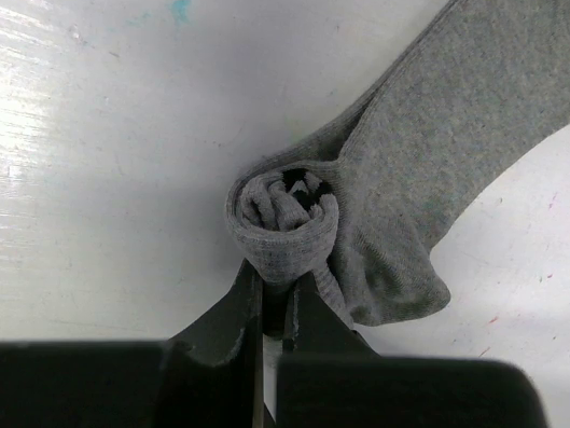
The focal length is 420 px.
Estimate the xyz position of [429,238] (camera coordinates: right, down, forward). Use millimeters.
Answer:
(65, 11, 186)

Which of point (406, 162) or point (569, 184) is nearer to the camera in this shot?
point (406, 162)

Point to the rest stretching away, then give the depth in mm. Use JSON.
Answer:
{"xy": [474, 109], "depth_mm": 161}

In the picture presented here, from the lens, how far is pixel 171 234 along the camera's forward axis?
0.494ft

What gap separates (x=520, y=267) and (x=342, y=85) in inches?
6.13

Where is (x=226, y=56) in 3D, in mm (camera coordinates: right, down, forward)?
(-17, -47, 128)

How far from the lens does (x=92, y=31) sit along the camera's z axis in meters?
0.11

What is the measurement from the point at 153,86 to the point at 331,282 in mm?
90

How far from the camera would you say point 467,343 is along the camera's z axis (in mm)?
244

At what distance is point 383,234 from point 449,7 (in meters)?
0.09

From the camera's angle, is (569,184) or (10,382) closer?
(10,382)

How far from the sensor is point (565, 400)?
0.33 metres

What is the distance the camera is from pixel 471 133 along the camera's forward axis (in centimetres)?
16.6

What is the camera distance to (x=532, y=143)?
0.18m

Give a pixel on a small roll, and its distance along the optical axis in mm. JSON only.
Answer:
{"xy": [283, 217], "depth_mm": 137}

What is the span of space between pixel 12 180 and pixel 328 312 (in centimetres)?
10.0

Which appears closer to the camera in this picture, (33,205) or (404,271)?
(33,205)

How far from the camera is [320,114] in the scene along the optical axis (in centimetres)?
14.6

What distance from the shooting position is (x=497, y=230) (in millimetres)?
204
